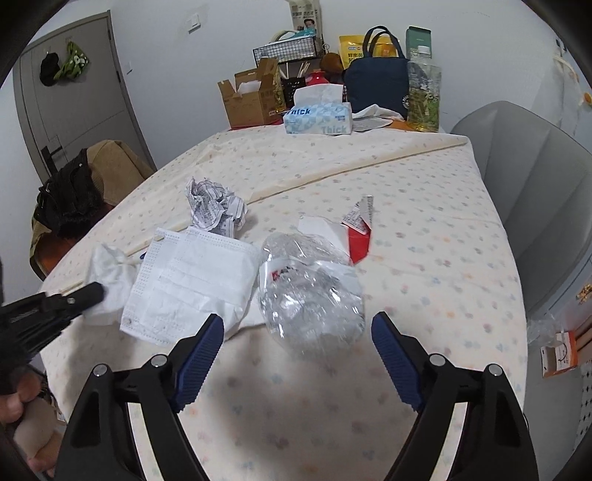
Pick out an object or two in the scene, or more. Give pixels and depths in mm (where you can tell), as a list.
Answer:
- navy bag [377, 81]: 448 mm
- crushed clear plastic bottle [310, 292]
- open cardboard box [251, 96]: 512 mm
- grey chair [533, 192]
- white face mask [192, 285]: 150 mm
- tissue box [318, 118]: 390 mm

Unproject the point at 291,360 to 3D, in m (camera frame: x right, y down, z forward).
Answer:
(-0.003, 0.072, 0.143)

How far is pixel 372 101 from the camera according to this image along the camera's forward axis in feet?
1.619

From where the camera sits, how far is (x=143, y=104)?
1083 mm

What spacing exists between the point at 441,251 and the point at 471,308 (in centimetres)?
6.6

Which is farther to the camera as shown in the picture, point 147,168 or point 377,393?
point 147,168

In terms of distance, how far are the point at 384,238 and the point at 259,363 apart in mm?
158

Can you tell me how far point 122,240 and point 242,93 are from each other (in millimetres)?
509

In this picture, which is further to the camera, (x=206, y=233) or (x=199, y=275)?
(x=206, y=233)

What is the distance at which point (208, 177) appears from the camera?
1.177ft

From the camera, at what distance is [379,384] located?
0.122 meters

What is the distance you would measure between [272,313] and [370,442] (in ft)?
0.353

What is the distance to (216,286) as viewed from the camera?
0.505ft

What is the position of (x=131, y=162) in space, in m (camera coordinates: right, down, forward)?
(-0.484, -0.269, 0.499)

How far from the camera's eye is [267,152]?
0.377m

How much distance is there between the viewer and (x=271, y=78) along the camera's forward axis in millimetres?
485

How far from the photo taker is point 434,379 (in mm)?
60

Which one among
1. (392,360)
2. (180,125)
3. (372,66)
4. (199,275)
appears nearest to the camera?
(392,360)
